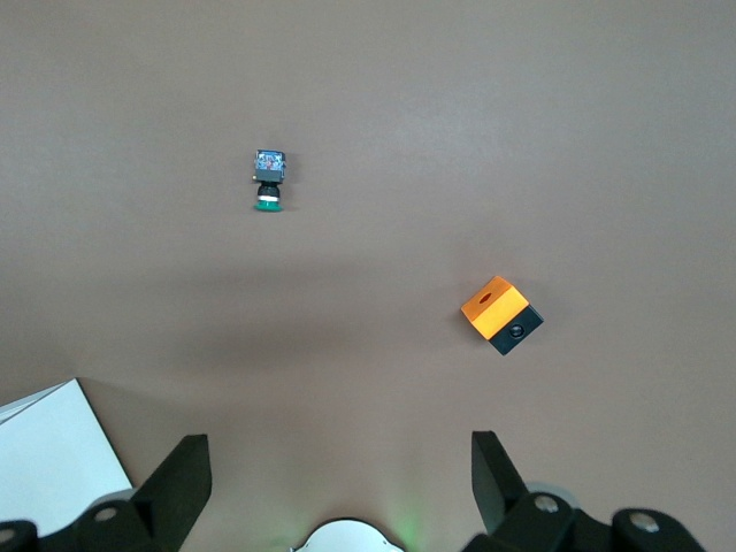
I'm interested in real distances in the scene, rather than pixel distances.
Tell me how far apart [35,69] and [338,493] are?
2.458ft

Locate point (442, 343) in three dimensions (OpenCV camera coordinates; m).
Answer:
(0.105, 0.097, 0.659)

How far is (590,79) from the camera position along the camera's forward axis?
583 mm

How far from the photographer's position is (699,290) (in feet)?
2.09

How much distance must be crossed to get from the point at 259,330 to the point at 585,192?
0.50m

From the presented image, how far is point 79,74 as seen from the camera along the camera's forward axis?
0.59 meters

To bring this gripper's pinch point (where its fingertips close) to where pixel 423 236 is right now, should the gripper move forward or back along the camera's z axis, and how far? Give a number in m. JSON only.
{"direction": "forward", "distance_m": 0.464}

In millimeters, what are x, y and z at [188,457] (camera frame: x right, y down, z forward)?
(-55, 54, 133)

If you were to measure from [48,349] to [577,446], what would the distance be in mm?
825

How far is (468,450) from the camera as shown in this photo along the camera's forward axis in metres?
0.69

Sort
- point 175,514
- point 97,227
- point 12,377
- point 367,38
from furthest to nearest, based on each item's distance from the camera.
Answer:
point 12,377, point 97,227, point 367,38, point 175,514

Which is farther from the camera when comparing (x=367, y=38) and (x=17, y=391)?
(x=17, y=391)

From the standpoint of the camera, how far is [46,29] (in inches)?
22.71

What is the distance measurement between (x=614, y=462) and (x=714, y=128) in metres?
0.51

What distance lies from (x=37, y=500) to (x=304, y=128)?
57.6cm

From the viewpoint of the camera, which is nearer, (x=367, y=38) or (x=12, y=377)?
(x=367, y=38)

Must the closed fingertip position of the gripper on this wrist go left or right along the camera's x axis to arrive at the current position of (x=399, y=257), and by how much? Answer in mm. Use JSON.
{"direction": "right", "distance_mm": 52}

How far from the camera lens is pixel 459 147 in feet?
1.98

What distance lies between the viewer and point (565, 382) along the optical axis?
2.196ft

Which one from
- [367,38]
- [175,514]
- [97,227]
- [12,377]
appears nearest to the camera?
[175,514]

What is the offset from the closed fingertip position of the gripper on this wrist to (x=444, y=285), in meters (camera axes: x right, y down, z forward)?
(0.117, -0.048, 0.477)

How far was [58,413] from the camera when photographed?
0.61 metres

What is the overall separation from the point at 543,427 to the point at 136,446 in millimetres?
638

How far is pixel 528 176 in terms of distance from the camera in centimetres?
60.9

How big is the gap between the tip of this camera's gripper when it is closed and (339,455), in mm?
579

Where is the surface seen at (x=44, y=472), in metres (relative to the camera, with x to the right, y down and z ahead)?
(-0.417, 0.249, 0.564)

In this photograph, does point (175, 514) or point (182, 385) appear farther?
point (182, 385)
